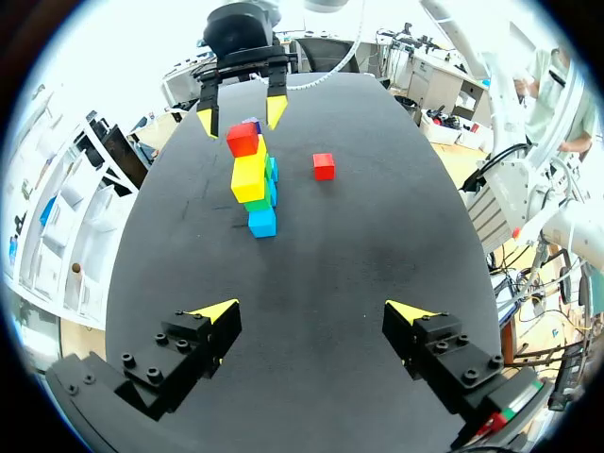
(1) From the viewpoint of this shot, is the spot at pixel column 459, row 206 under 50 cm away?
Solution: yes
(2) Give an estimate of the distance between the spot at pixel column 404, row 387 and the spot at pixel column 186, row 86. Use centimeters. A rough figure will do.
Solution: About 377 cm, straight-line.
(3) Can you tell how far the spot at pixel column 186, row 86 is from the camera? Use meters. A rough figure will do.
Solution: Its depth is about 2.06 m.
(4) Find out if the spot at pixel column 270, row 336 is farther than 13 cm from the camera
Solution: yes
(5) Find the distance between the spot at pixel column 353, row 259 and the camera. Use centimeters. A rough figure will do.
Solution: It's 25 cm away.
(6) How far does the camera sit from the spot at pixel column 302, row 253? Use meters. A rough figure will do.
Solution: It's roughly 0.25 m from the lens.
